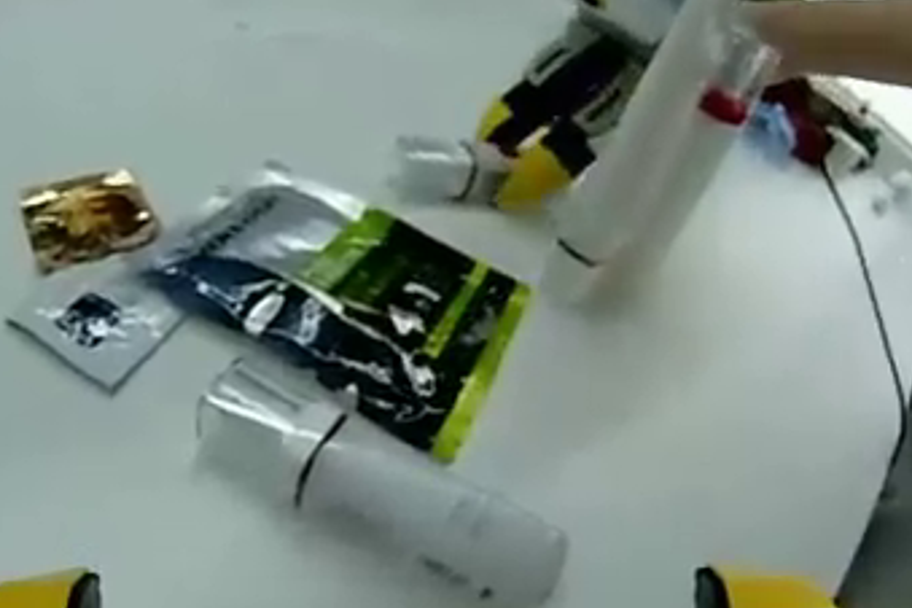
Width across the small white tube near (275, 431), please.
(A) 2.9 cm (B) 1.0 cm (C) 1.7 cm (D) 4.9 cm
A
